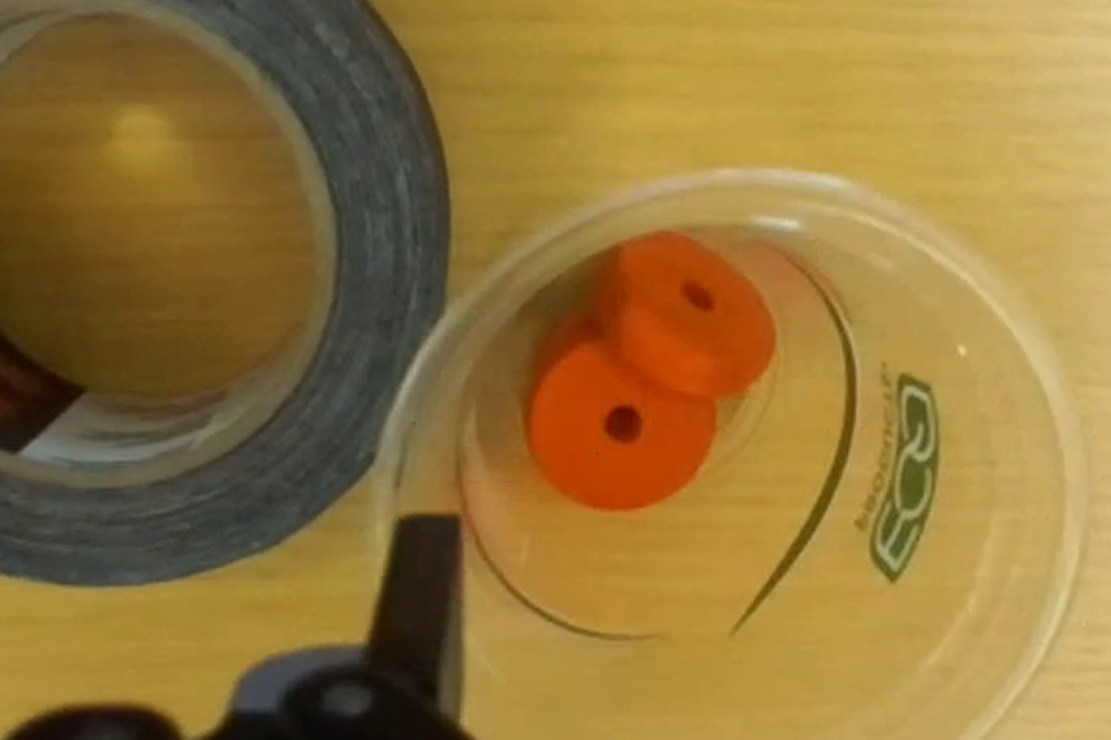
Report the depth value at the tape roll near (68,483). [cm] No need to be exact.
Close to 24 centimetres.

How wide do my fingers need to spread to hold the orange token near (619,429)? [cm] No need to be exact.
It measures about 3 centimetres.

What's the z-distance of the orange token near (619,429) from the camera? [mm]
Close to 268 millimetres.

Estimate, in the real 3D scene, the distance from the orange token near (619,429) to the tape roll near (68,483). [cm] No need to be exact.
About 10 centimetres.

